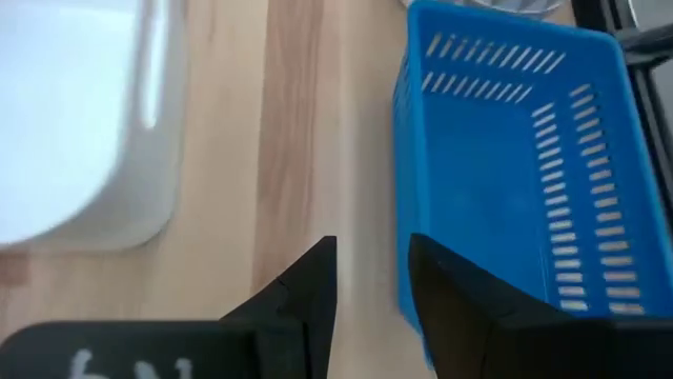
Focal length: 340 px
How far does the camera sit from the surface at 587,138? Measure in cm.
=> 17.7
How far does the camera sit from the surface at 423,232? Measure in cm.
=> 13.1
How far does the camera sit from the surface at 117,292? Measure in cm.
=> 14.6
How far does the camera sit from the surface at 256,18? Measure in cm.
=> 20.1
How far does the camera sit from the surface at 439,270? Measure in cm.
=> 7.7
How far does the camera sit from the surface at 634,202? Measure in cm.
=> 15.4
